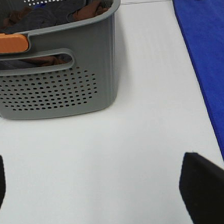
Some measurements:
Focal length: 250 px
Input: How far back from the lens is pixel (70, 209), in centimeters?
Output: Approximately 36.2 centimeters.
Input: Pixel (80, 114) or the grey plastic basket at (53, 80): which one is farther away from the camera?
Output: The farther one is pixel (80, 114).
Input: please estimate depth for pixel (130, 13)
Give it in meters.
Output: It's roughly 0.665 meters from the lens.
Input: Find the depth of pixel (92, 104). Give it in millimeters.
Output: Looks like 445 millimeters.
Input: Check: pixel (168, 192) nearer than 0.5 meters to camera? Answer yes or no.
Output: yes
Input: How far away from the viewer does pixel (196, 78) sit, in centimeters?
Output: Estimated at 50.7 centimeters.
